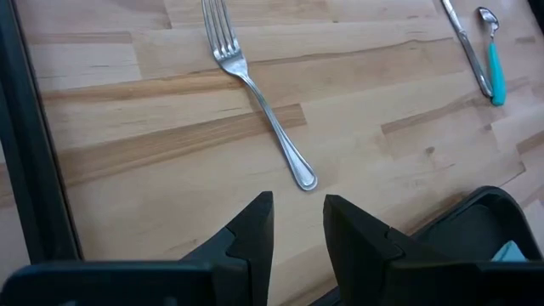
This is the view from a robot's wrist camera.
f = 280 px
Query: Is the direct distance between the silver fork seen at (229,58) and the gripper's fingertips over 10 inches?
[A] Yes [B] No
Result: [B] No
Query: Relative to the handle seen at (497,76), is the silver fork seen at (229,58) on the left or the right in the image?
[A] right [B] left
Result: [B] left
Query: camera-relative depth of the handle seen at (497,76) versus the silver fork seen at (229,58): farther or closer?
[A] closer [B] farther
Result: [B] farther
